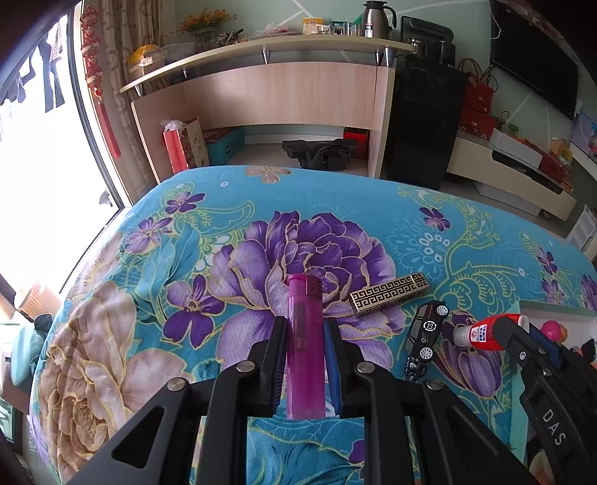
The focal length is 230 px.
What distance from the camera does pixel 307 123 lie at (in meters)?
1.169

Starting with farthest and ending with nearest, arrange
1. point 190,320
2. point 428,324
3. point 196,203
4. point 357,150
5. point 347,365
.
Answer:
point 357,150
point 196,203
point 190,320
point 428,324
point 347,365

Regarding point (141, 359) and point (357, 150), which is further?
point (357, 150)

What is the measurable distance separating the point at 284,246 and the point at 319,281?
0.121 m

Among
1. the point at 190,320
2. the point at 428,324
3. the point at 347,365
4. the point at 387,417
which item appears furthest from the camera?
the point at 190,320

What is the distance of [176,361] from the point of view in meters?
0.165

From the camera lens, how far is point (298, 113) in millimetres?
1128

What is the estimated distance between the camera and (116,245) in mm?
250

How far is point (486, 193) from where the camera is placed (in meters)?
1.084

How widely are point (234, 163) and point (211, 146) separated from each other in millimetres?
190

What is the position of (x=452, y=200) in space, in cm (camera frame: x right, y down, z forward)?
(23.5, -9.8, 29.5)

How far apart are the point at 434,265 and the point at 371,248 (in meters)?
0.075

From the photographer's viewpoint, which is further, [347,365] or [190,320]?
[190,320]

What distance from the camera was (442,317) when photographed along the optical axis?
159mm

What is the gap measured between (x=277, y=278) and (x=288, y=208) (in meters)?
0.110

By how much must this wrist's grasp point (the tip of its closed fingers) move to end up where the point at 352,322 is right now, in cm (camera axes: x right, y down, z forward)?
(4.3, 1.8, 6.3)

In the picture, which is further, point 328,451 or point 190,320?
point 190,320

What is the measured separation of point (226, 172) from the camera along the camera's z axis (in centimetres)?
35.9

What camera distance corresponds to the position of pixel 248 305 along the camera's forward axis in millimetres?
203

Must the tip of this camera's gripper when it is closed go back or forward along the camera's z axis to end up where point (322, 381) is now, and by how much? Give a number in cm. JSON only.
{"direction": "back", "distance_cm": 2.7}

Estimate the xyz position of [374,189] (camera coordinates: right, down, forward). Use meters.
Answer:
(0.106, -0.109, 0.316)

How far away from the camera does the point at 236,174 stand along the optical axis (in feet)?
1.158

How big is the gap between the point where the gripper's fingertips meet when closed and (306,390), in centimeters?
4.1

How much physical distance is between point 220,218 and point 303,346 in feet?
0.756

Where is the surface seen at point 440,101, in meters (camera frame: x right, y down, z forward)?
(0.648, -0.765, 0.734)

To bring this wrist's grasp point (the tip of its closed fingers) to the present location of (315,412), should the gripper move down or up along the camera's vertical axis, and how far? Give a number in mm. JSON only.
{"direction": "down", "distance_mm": 39}
